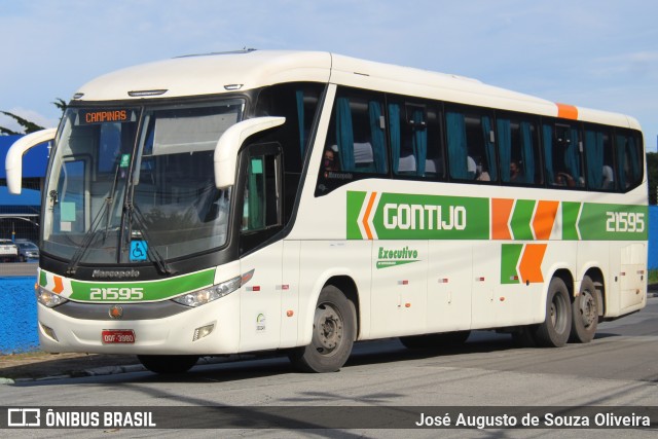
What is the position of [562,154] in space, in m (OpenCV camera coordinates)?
(3.96, -1.10, 19.02)

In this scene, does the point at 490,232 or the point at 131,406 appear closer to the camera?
the point at 131,406

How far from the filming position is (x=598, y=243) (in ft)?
65.0

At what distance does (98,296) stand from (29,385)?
2.06 metres

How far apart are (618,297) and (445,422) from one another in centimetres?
1148

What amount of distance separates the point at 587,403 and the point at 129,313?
4.90 meters

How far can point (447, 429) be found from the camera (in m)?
9.36

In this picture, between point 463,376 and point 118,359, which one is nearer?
point 463,376

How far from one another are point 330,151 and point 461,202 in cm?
322

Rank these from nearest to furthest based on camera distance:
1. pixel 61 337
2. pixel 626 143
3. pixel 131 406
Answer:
1. pixel 131 406
2. pixel 61 337
3. pixel 626 143

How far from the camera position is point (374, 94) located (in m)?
14.7

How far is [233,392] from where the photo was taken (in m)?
11.7

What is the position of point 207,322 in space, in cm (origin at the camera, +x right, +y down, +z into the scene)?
(-131, 110, 1204)

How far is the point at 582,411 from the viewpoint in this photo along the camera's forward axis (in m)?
10.5

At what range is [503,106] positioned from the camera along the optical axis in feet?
58.0

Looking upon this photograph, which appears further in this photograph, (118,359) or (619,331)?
(619,331)

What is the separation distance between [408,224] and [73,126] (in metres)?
4.73

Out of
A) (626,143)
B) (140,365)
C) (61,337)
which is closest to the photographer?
(61,337)

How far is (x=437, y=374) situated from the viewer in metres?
13.5

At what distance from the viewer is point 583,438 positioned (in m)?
9.03

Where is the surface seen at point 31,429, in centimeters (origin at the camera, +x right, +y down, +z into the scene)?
(-246, 173, 927)

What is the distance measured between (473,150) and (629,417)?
7.18m

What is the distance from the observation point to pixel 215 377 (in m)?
13.8
